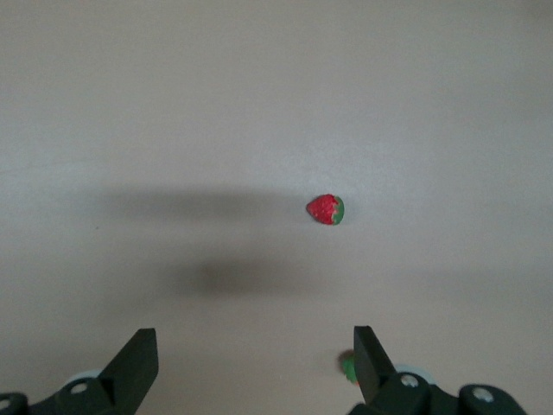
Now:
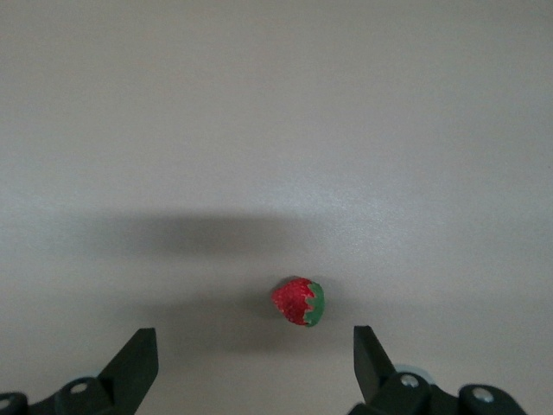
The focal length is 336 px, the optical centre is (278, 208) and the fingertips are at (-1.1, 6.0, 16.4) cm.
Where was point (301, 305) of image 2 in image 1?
[329, 210]
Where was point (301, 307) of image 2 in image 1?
[330, 211]
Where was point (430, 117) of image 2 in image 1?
[423, 83]
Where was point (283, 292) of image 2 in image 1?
[316, 203]
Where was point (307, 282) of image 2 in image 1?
[333, 196]
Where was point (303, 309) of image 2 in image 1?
[331, 213]
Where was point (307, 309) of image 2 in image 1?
[334, 212]
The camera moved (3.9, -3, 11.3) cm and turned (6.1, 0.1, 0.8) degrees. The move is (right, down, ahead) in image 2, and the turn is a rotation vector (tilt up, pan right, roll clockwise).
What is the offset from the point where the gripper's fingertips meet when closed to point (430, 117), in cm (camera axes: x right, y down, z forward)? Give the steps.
In image 1: (423, 83)
Lens distortion: small, but the point shifts too little to triangulate reliably
Estimated depth ≈ 25.3 cm
Right of the camera ≈ 11.6 cm
Down from the camera ≈ -7.0 cm
From the fingertips = (right, down, depth) − fingertips = (11.6, -7.0, 25.3) − (-1.1, 6.0, 16.4) = (12.7, -13.0, 8.9) cm
Between the fingers? no
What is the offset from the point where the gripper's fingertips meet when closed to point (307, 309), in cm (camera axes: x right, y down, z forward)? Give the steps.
In image 1: (334, 212)
Lens distortion: small
Corrected for the turn = (334, 212) rotated by (-6.1, -0.1, -0.8) degrees = (334, 247)
Shift in y = 247 − 309 = -62 px
Pixels from centre = 247 − 208 = 39 px
Depth = (focal length × move down − pixels from centre × move ahead) / shift = (336 × (-3) − 39 × 11.3) / (-62) = (-1008 − 440.7) / (-62) = -1448.7 / (-62) = 23.4 cm
Right of the camera = (x − centre x) × depth / focal length = (307 − 278) × 23.4 / 336 = 2.0 cm
Down from the camera = (y − centre y) × depth / focal length = (309 − 208) × 23.4 / 336 = 7.0 cm
From the fingertips = (right, down, depth) − fingertips = (2.0, 7.0, 23.4) − (-1.1, 6.0, 16.4) = (3.1, 1.0, 7.0) cm
Between the fingers? no
